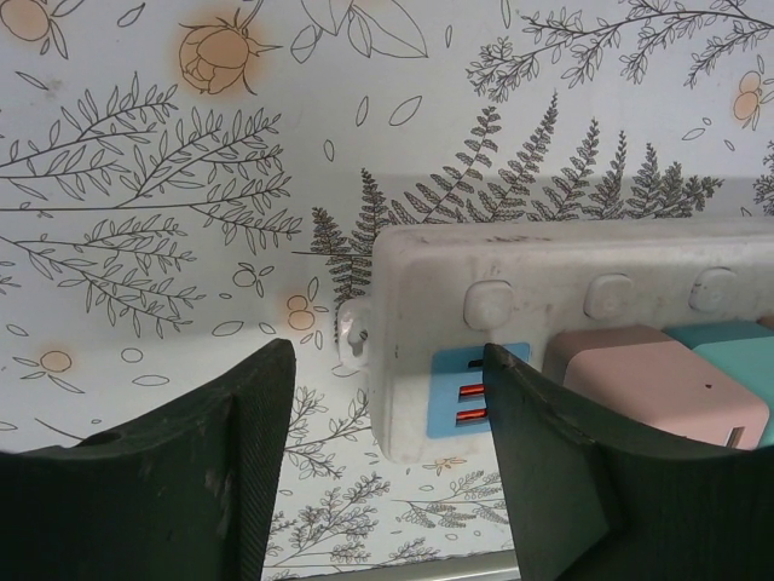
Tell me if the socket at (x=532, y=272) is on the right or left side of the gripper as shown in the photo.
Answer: Right
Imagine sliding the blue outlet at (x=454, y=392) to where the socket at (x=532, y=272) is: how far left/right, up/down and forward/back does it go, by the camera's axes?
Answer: 2.2 centimetres right, 3.8 centimetres up, 1.0 centimetres back
